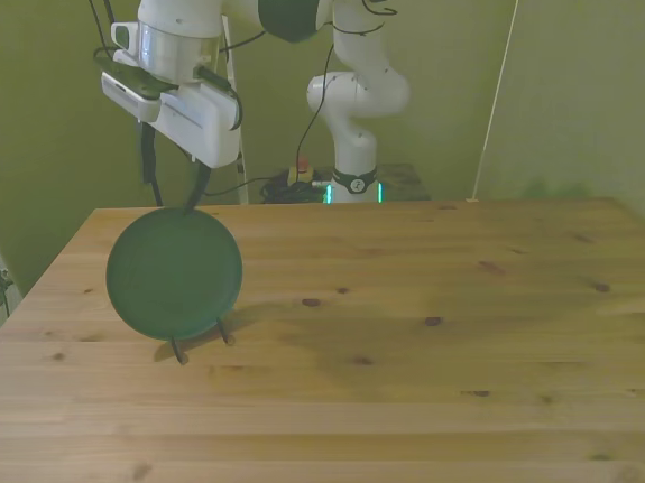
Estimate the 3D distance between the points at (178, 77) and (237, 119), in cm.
7.3
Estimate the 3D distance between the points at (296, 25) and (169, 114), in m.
0.17
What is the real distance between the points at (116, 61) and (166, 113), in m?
0.10
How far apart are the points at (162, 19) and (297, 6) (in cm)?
13.8
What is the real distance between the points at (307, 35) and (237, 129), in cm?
13.4
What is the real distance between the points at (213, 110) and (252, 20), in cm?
12.2
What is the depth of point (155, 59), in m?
0.45
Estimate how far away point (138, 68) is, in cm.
51.0
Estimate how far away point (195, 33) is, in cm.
43.8
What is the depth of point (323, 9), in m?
0.47
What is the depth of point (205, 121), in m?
0.47
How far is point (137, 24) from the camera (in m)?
0.45
